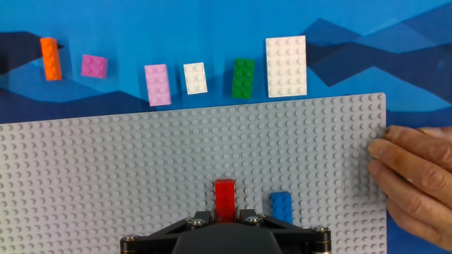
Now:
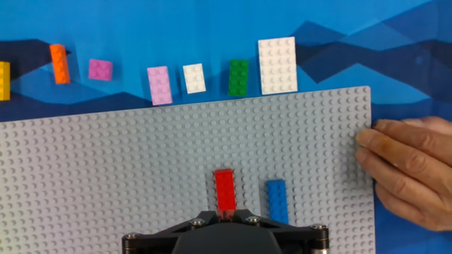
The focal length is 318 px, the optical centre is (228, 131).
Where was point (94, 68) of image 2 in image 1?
[87, 64]
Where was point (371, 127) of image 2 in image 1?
[383, 136]
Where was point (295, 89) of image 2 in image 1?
[304, 92]
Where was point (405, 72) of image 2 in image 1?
[424, 77]
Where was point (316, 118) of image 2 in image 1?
[326, 127]
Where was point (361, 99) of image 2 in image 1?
[375, 107]
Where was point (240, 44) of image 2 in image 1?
[246, 42]
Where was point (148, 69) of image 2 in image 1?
[146, 67]
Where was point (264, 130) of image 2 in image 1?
[269, 139]
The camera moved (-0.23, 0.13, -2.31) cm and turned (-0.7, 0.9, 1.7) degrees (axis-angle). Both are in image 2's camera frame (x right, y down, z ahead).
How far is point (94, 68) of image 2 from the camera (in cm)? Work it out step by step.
In image 1: (87, 64)
Lens distortion: small
With the camera's turn undone = (87, 64) rotated by (0.7, -0.9, -1.7) degrees = (79, 64)
Disparity in x = 79 − 94 = -15 px
Pixels from centre = 79 − 228 = -149 px
Depth = (focal length × move right − pixels from centre × move ahead) ÷ disparity = (318 × (-0.23) − (-149) × (-2.31)) ÷ (-15) = (-73.14 − 344.19) ÷ (-15) = -417.33 ÷ (-15) = 27.8 cm
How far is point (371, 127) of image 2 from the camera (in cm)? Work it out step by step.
In image 1: (383, 136)
Lens distortion: small
With the camera's turn undone = (383, 136) rotated by (0.7, -0.9, -1.7) degrees = (377, 128)
Disparity in x = 377 − 371 = 6 px, too small to triangulate
Depth ≈ 30.1 cm
